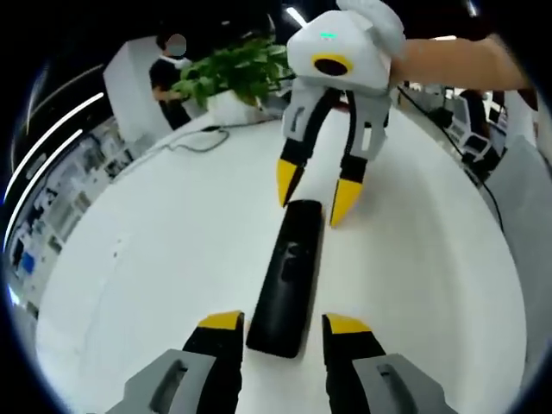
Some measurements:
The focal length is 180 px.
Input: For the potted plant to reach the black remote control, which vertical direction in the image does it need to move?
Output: down
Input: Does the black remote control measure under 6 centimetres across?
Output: yes
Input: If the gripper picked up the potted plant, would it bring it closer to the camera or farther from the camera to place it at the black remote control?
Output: closer
